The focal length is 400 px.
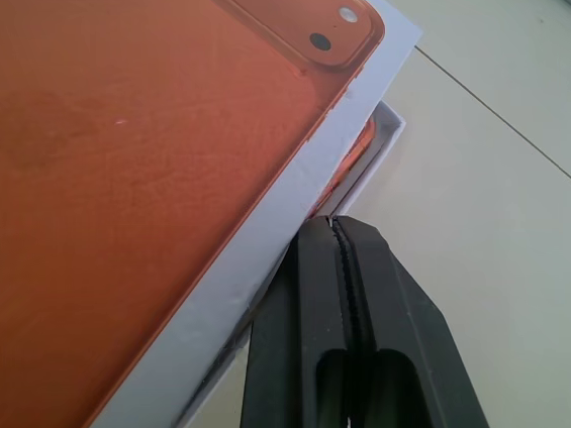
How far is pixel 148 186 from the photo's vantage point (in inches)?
3.02

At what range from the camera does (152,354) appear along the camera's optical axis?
67 millimetres

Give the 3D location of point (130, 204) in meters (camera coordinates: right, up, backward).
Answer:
(-0.029, 0.002, -0.075)

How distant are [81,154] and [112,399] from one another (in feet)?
0.141

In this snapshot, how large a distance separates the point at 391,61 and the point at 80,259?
0.304 feet

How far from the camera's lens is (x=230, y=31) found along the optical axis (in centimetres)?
9.6

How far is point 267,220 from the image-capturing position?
3.17 inches

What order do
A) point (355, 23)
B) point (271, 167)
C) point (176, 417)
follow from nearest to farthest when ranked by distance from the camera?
point (176, 417), point (271, 167), point (355, 23)

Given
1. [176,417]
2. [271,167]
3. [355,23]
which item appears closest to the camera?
[176,417]

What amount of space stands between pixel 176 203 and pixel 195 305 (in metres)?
0.020

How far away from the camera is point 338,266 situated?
0.076 metres

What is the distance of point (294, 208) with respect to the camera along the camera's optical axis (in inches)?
3.28

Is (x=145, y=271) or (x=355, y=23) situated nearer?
(x=145, y=271)

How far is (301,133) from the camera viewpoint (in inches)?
3.58

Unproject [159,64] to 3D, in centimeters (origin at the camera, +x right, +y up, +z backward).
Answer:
(-2.7, 3.3, -8.6)

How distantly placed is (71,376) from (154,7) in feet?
0.258

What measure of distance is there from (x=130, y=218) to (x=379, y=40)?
0.274ft

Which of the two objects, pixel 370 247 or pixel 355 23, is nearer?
pixel 370 247

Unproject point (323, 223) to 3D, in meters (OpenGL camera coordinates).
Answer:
(0.009, -0.002, -0.091)

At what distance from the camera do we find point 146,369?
0.066 metres

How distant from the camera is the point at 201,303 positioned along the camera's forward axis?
0.071 metres

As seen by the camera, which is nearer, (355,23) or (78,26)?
(78,26)
